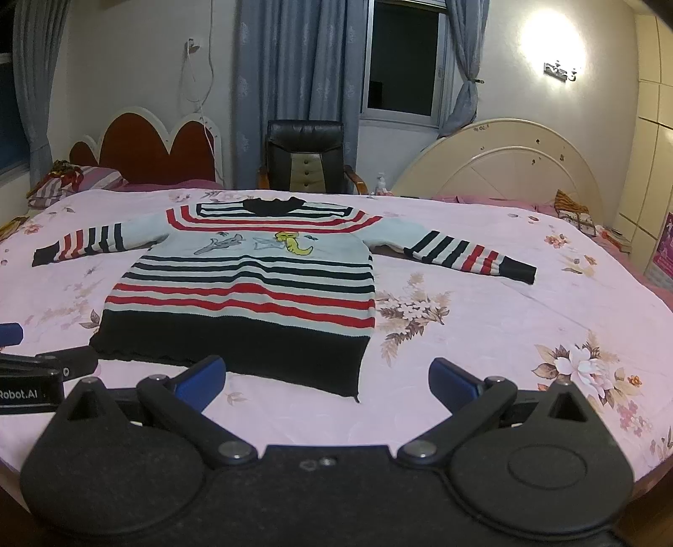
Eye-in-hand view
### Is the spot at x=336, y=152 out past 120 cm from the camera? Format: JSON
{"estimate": true}

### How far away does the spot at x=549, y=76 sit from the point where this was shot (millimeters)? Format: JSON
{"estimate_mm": 1440}

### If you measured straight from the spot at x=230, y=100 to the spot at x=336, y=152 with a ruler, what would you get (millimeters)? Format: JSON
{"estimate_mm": 816}

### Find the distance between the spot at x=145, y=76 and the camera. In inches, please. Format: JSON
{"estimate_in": 61.0}

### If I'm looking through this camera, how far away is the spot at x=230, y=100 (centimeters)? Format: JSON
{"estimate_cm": 171.1}

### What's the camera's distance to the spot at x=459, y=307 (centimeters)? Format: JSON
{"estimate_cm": 34.5}

